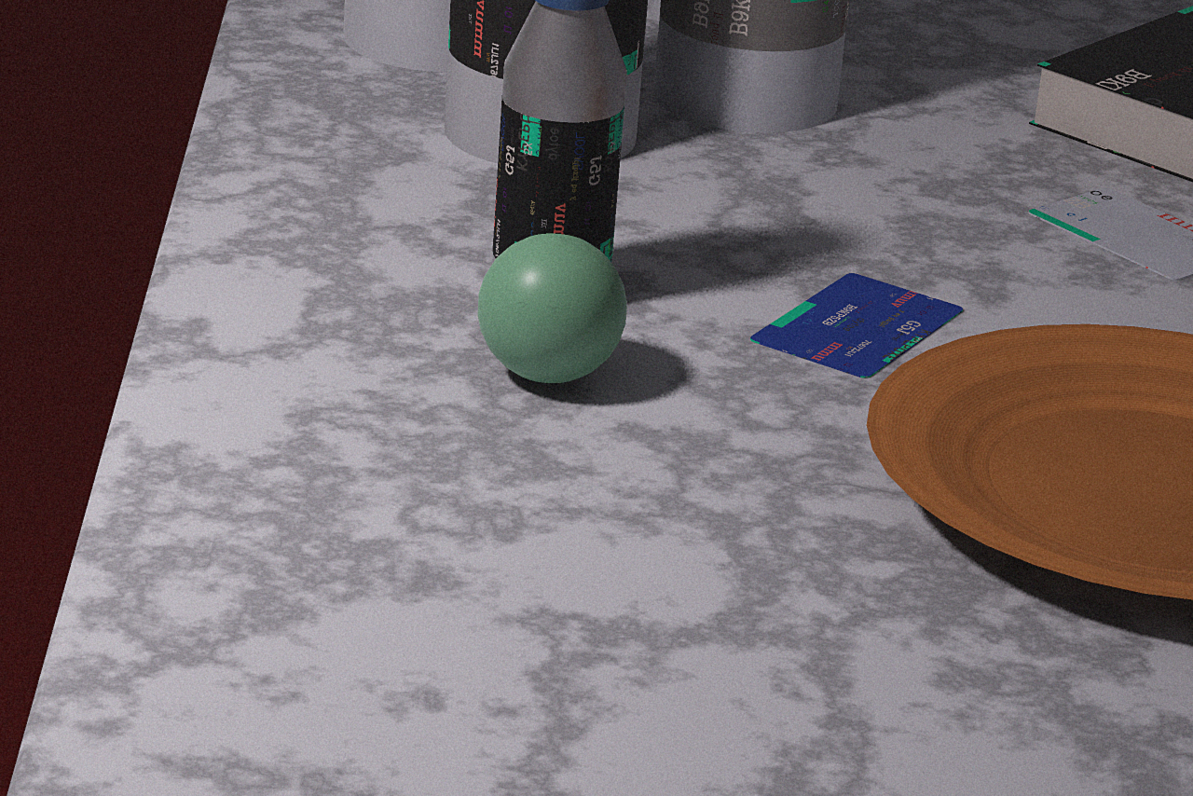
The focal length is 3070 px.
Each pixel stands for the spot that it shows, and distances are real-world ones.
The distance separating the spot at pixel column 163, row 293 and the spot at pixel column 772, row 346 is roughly 0.8 feet.
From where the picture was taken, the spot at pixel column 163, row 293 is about 4.0 feet away.
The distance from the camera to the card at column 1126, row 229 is 4.4 feet.
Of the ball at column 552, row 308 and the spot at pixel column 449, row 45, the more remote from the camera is the spot at pixel column 449, row 45.
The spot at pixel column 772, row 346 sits 4.0 feet from the camera.
